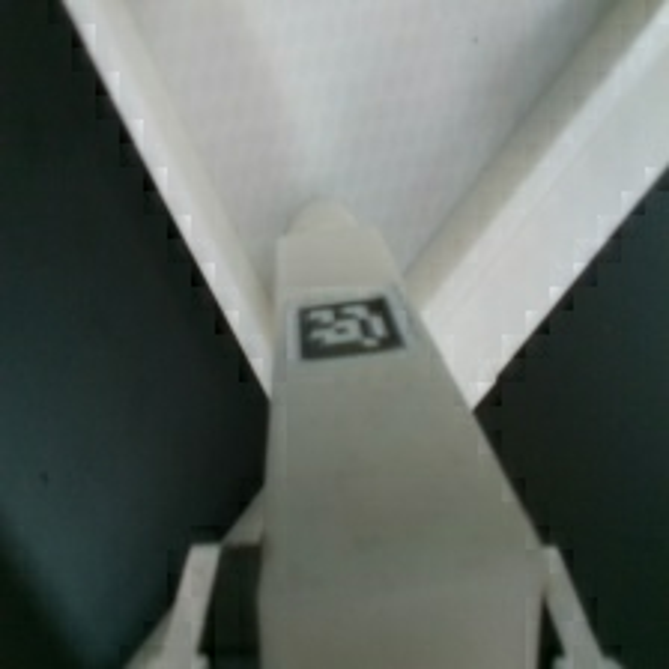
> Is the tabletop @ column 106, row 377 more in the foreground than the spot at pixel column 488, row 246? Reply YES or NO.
NO
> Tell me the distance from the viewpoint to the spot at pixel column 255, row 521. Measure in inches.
7.5 in from the camera.
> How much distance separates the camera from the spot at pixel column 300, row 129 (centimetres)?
I'd estimate 16.8 cm.
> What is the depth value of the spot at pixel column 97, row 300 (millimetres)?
Roughly 174 mm.
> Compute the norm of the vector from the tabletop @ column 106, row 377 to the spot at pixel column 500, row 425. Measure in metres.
Best guess: 0.159 m.
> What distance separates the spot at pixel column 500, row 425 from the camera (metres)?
Estimated at 0.200 m.
